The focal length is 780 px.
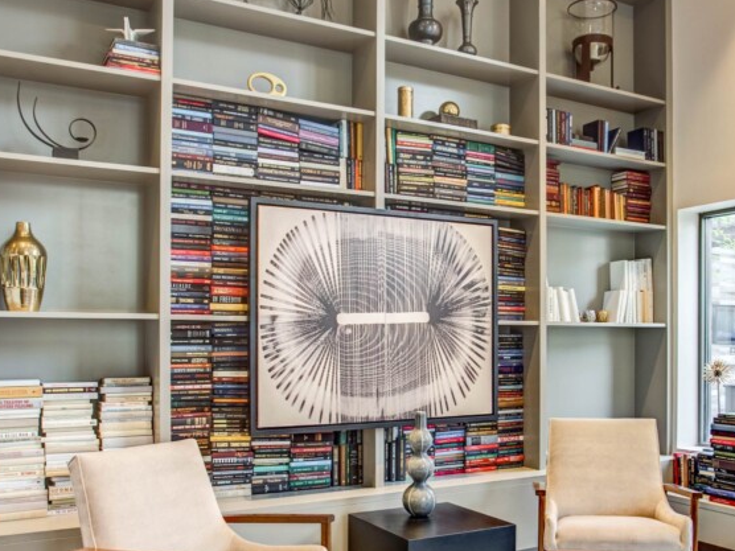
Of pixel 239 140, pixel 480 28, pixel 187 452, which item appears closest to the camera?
pixel 187 452

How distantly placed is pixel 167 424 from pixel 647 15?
13.5 ft

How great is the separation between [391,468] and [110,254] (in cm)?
179

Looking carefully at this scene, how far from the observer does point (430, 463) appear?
146 inches

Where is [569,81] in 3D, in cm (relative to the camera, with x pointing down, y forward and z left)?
(-116, 469, -122)

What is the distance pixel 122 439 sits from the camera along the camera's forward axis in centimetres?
354

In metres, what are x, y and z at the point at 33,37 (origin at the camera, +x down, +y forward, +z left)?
(-1.06, 3.70, 1.49)

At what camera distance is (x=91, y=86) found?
3749mm

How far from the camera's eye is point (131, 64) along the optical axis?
3604 millimetres

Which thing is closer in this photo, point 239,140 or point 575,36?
point 239,140

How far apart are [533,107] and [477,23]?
0.67 metres

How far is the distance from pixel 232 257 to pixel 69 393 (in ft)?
3.17

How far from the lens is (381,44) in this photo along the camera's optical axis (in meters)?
4.13

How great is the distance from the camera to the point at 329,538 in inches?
133

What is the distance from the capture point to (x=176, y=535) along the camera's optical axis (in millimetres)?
3039

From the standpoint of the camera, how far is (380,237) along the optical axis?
4.10 m

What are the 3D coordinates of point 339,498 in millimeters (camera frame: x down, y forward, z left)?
(1109, 3801, 139)

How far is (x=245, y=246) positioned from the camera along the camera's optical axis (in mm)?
3900

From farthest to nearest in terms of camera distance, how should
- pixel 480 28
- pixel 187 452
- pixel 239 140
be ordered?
1. pixel 480 28
2. pixel 239 140
3. pixel 187 452

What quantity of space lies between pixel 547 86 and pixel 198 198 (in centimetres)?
229

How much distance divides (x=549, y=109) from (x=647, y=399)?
2.02m

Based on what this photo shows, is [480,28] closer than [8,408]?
No
